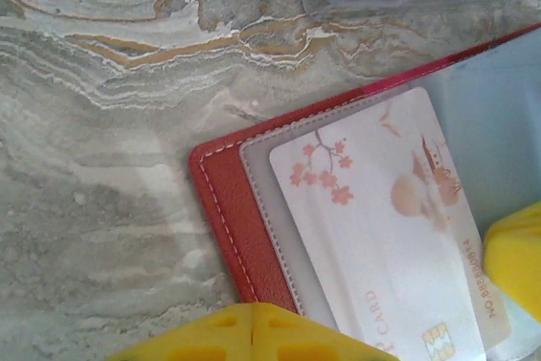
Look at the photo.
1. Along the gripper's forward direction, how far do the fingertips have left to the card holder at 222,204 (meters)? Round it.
Around 0.02 meters
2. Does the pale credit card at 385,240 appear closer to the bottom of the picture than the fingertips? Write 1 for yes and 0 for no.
0
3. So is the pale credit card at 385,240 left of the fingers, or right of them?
Right
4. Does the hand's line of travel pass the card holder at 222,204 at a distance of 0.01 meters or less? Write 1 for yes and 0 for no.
0
